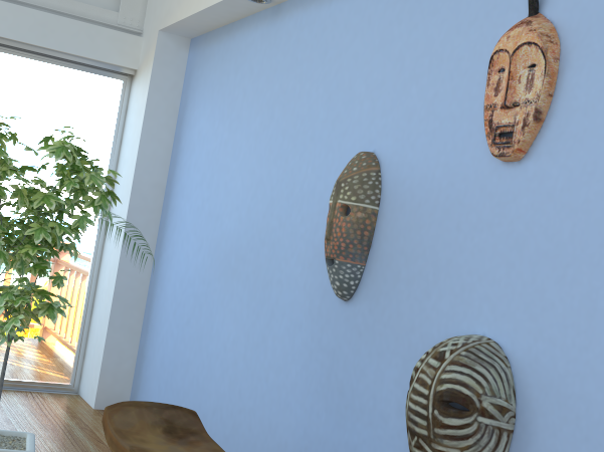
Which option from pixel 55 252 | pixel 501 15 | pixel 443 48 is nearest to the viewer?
pixel 501 15

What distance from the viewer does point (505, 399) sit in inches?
91.1

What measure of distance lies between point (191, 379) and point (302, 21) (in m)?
1.80

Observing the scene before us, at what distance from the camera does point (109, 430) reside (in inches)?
110

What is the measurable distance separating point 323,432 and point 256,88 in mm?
1749

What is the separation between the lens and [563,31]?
7.82ft

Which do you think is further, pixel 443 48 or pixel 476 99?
pixel 443 48

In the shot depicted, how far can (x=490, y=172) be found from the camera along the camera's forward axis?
2.56 metres

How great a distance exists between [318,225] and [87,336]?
2.50m

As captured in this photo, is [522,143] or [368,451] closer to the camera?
[522,143]

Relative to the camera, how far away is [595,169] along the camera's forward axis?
86.8 inches

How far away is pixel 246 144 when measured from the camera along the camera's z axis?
4.21m

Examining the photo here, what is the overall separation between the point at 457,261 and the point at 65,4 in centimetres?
348

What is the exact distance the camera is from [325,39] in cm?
365

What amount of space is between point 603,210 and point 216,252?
8.08ft

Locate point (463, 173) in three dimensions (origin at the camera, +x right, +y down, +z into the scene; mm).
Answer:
(486, -159, 2677)

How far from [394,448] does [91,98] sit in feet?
11.1

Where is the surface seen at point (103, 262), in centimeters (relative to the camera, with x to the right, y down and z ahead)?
(-121, 22, 540)

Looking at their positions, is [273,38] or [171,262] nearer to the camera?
[273,38]

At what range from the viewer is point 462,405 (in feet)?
7.58

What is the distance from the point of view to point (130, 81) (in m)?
5.47

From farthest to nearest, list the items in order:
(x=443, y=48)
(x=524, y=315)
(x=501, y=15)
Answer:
(x=443, y=48)
(x=501, y=15)
(x=524, y=315)

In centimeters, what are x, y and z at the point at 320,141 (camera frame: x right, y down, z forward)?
(7, -34, 355)
